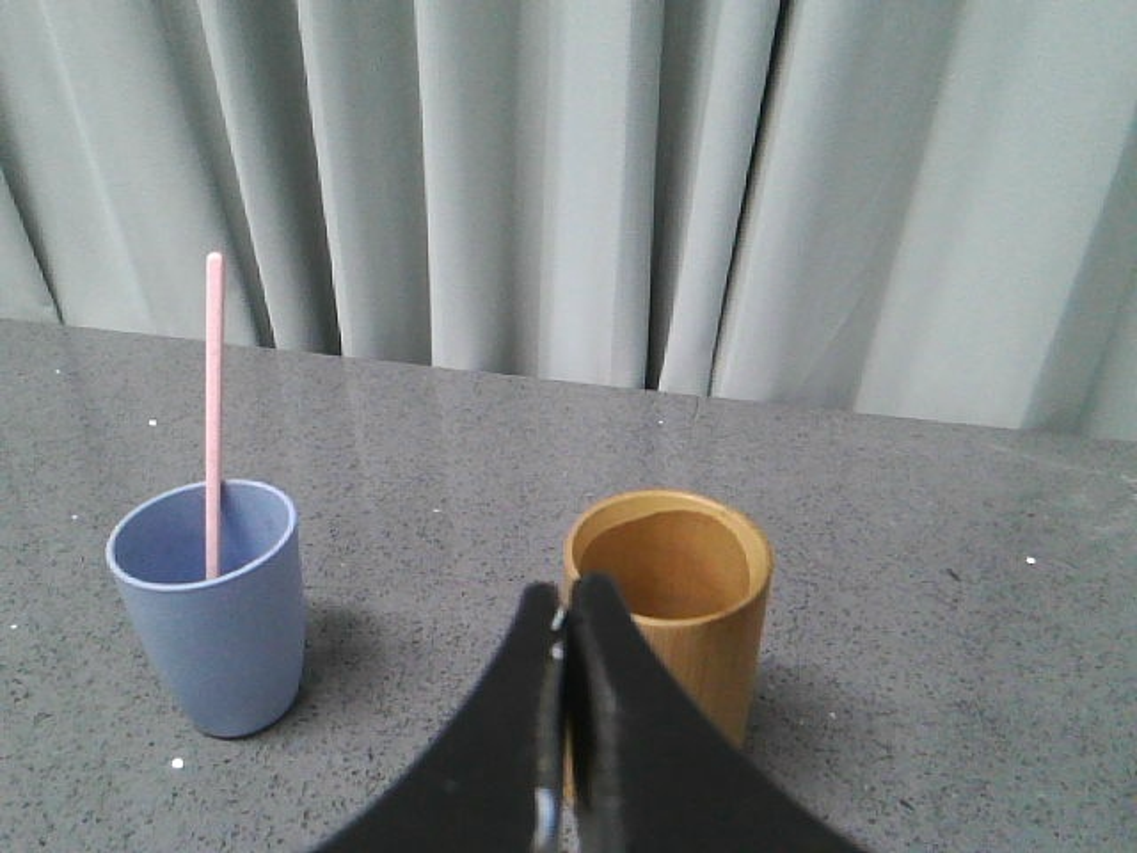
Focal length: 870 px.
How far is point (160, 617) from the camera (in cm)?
36.0
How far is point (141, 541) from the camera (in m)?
0.398
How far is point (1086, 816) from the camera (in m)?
0.384
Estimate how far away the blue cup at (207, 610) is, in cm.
40.2
